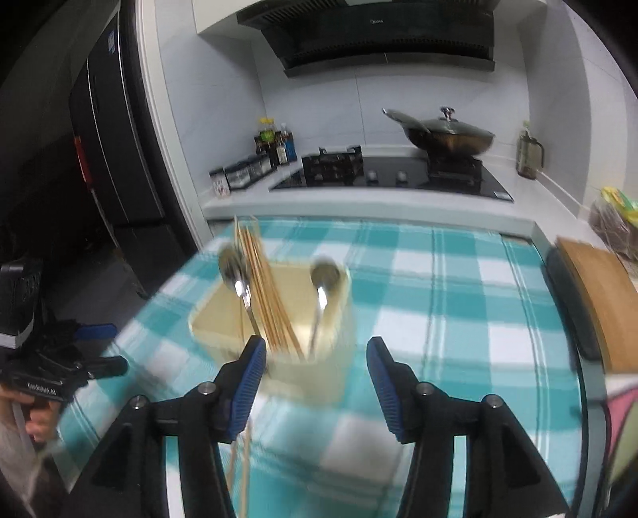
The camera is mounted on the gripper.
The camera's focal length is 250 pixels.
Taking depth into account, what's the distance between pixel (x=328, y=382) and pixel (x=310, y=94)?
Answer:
They're about 115.8 cm apart.
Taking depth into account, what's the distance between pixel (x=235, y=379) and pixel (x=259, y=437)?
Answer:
They're about 22.0 cm apart.
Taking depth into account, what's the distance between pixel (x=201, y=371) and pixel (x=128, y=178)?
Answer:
They're about 97.9 cm apart.
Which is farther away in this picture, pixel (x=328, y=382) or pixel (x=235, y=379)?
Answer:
Pixel (x=328, y=382) is more distant.
